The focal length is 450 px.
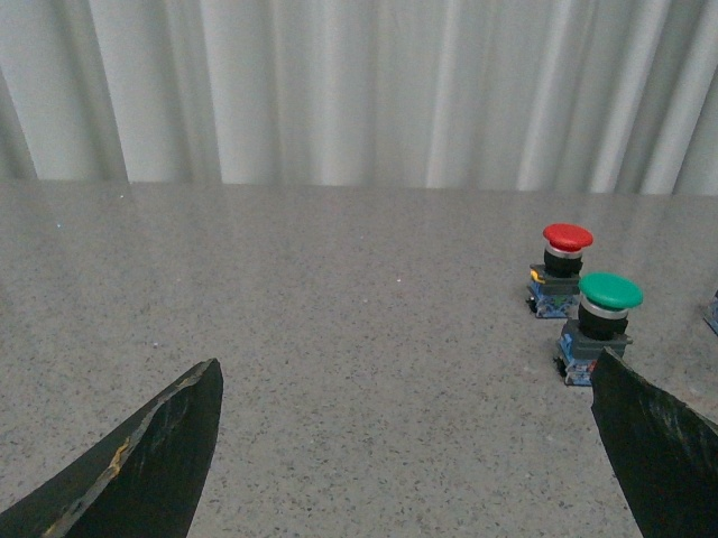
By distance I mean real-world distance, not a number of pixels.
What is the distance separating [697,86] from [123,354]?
75.1cm

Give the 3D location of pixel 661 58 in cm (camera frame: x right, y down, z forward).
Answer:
(40.8, -29.2, 59.8)

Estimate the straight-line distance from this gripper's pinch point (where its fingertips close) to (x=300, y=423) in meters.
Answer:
0.20

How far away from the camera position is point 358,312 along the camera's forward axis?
1.280 feet

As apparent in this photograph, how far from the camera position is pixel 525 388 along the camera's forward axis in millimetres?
311

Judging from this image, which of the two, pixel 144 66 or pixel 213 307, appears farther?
pixel 144 66

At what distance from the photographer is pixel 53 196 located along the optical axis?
0.64m

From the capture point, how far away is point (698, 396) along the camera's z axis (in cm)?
30.7

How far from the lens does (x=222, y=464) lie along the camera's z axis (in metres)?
0.26

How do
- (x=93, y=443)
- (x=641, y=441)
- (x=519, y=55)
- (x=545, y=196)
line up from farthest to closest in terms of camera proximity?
(x=545, y=196) > (x=519, y=55) > (x=93, y=443) > (x=641, y=441)

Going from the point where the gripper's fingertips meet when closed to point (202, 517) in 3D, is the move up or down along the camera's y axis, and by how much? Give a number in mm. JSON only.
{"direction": "down", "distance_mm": 102}

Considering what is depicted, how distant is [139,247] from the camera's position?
0.50 metres

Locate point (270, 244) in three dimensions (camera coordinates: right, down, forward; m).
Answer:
(-0.099, -0.035, 0.505)

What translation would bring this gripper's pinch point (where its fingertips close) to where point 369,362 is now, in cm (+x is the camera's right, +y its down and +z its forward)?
(-0.1, 4.3, 23.1)

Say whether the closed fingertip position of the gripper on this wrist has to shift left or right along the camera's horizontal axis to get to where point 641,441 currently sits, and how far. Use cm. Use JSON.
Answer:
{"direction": "right", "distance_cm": 4.4}

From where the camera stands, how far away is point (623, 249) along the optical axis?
0.51 meters

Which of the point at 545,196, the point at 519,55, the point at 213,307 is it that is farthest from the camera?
the point at 545,196

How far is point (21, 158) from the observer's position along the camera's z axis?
68.7 cm

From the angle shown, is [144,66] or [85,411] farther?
[144,66]

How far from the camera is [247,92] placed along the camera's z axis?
2.076 ft

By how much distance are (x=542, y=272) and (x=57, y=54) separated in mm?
703

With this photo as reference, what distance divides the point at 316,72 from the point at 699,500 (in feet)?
2.11

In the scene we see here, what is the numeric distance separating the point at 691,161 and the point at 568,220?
255mm

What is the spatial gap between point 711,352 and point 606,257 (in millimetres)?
165

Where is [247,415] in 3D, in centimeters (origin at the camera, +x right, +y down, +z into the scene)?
(-7.1, 9.0, 28.6)

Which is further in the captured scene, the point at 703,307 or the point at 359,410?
the point at 703,307

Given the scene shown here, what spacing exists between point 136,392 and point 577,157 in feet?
2.18
